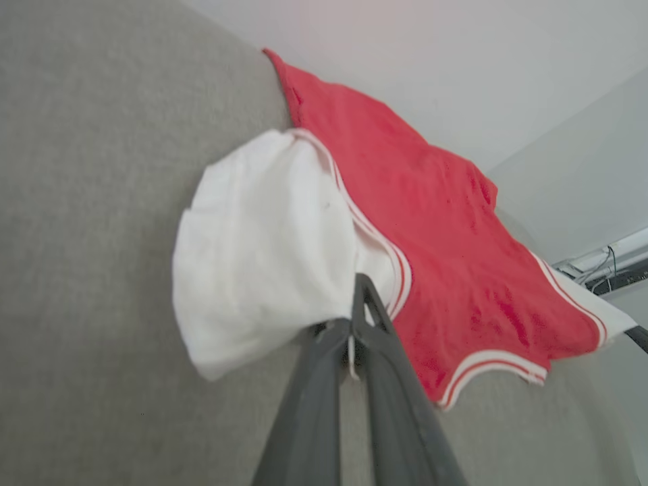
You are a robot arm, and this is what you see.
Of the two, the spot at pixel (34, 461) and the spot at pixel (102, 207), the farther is the spot at pixel (102, 207).
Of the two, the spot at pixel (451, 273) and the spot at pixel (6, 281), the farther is the spot at pixel (451, 273).
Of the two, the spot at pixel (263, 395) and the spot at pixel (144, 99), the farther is the spot at pixel (144, 99).
